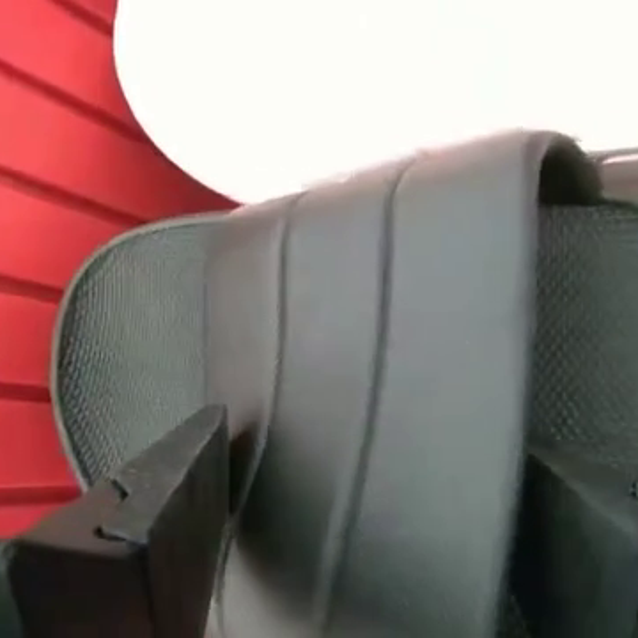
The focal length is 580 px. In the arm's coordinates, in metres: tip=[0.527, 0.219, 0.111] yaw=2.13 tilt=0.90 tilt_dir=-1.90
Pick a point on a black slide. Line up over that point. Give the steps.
Black slide: at (403, 355)
Going straight down, the gripper lands at: (353, 425)
Error right in the picture ≈ 0.019 m
Error up in the picture ≈ 0.008 m
Picture right, in the arm's axes = (cos(yaw), sin(yaw)) = (cos(2.13), sin(2.13)) = (-0.531, 0.848)
Picture up, in the arm's axes = (-sin(yaw), cos(yaw)) = (-0.848, -0.531)
Move = error right · picture right + error up · picture up = 0.019 · (-0.531, 0.848) + 0.008 · (-0.848, -0.531) = (-0.017, 0.012) m
New position = tip + move = (0.527, 0.219) + (-0.017, 0.012) = (0.510, 0.231) m
Length of the move = √((-0.017)² + 0.012²) = 0.021 m
Lined up before the move (within 0.02 m)? 0.021 ≥ 0.02, so no
